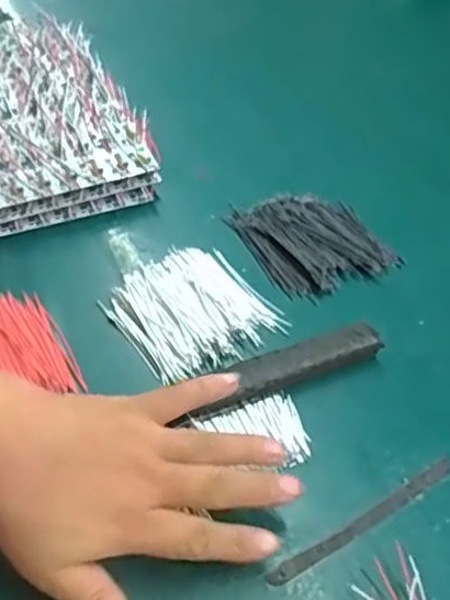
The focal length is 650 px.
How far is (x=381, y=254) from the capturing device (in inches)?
21.24

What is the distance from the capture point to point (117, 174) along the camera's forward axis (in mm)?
540

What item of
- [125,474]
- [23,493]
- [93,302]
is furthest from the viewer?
[93,302]

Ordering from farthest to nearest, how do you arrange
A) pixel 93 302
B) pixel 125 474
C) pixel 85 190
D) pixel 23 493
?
pixel 85 190
pixel 93 302
pixel 125 474
pixel 23 493

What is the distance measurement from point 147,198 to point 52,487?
0.311m

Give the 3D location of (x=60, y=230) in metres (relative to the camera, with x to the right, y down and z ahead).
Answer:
(-0.136, -0.058, 0.528)

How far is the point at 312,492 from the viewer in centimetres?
39.3

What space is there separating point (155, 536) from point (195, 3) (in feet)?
2.370

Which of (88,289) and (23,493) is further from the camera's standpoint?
(88,289)

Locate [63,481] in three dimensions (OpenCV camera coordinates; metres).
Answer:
(-0.079, 0.088, 0.313)

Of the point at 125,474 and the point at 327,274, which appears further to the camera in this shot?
the point at 327,274

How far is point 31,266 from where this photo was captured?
0.490m

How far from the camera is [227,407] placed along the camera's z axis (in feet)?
1.384

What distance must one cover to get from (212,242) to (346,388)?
0.165 m

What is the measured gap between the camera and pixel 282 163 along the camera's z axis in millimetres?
623

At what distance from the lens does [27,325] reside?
447mm

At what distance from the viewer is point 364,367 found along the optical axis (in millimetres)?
460

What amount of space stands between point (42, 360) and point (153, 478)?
131 mm

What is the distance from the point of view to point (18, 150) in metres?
0.535

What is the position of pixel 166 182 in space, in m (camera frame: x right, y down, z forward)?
(-0.054, -0.107, 0.587)

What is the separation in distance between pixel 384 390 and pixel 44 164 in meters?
0.320

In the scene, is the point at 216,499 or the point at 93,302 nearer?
the point at 216,499

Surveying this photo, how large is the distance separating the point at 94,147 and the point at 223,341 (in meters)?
0.221
